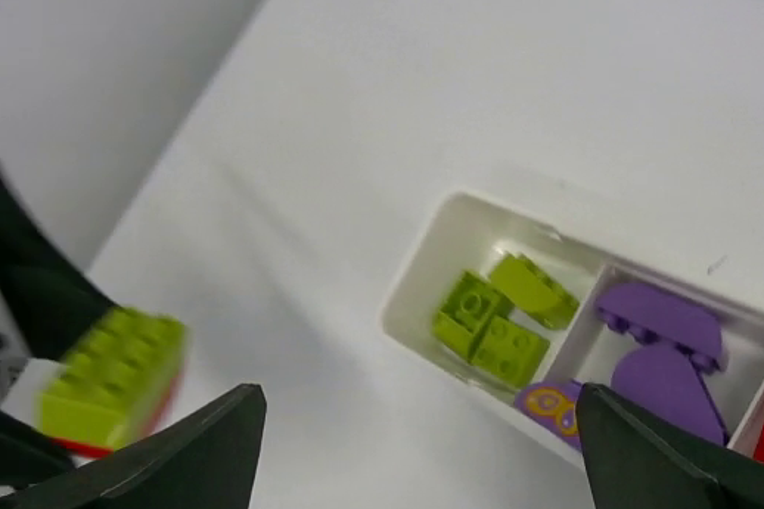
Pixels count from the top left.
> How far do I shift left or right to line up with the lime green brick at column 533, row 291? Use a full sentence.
Lining my fingers up with the lime green brick at column 533, row 291 takes a sideways move of 6 cm right.
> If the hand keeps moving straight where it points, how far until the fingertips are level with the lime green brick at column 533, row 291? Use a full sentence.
Only counting the approach direction, the lime green brick at column 533, row 291 is forward of the fingertip plane by 13 cm.
